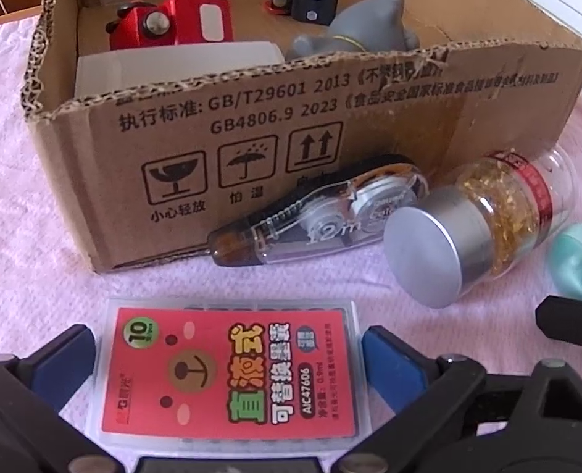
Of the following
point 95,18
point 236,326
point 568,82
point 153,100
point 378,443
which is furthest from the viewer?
point 95,18

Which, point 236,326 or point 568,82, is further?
point 568,82

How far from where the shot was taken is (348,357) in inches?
5.53

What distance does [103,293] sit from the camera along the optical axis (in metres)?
0.161

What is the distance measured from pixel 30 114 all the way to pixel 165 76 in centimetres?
6.3

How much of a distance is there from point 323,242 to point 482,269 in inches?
2.35

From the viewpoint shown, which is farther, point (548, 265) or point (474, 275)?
point (548, 265)

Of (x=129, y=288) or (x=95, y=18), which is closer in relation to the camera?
(x=129, y=288)

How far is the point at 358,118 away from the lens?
0.500 ft

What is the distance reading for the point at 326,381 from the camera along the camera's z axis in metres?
0.136

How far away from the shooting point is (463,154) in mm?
193

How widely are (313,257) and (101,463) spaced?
131 mm

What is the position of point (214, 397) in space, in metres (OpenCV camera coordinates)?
(-0.022, 0.048, 0.130)

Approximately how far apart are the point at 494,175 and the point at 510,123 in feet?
0.150

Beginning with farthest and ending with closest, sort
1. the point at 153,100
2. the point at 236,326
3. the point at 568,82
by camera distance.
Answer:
the point at 568,82, the point at 236,326, the point at 153,100

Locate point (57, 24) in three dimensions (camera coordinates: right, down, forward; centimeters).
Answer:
(-10.0, -9.4, 16.7)

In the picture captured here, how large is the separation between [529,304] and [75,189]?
18.1cm

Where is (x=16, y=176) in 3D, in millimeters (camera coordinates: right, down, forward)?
(-132, -29, 193)

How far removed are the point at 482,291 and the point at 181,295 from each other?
122 millimetres

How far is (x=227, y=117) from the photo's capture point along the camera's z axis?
0.130 m

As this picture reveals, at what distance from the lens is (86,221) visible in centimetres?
13.7

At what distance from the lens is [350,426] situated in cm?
12.9

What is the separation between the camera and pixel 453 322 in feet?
0.558
